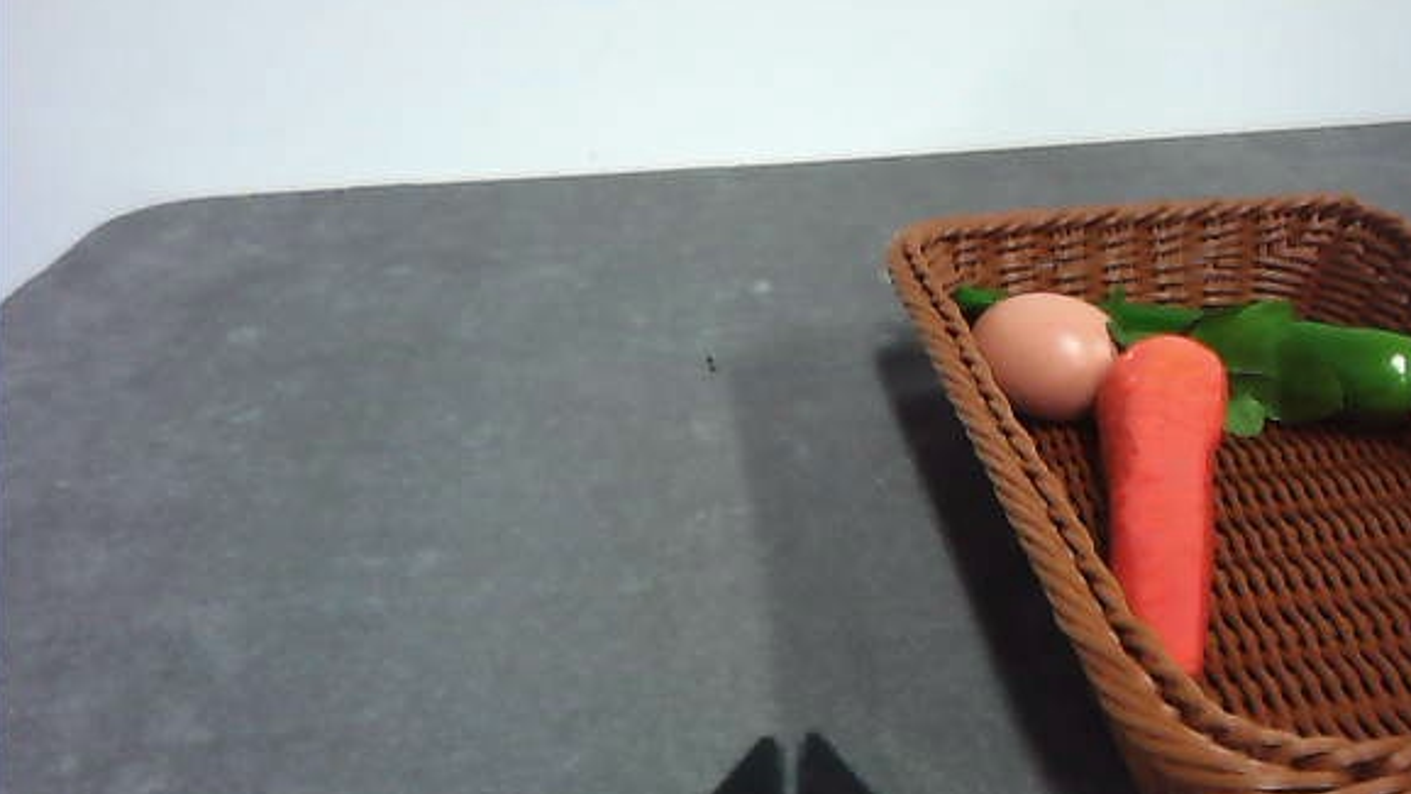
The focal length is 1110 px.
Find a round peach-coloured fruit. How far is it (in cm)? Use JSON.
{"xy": [1048, 355], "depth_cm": 37.5}
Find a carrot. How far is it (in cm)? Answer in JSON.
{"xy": [1165, 487], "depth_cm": 30.8}
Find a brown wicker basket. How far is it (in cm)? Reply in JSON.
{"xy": [1263, 770], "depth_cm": 19.0}
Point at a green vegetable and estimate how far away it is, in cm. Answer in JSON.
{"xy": [1299, 365], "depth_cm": 37.5}
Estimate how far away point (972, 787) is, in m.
0.275
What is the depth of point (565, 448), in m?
0.423
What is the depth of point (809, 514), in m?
0.379
